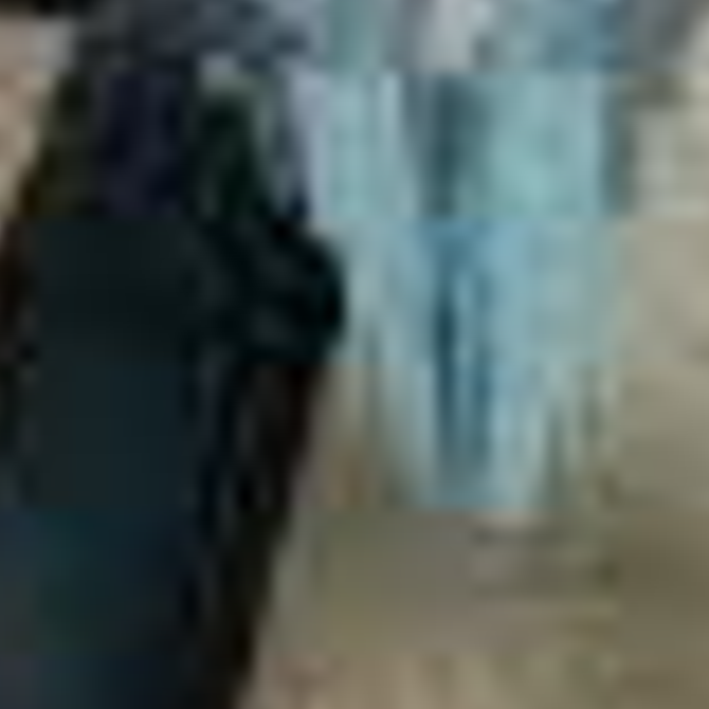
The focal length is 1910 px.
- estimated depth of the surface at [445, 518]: 320mm
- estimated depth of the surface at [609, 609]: 301mm
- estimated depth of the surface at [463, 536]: 317mm
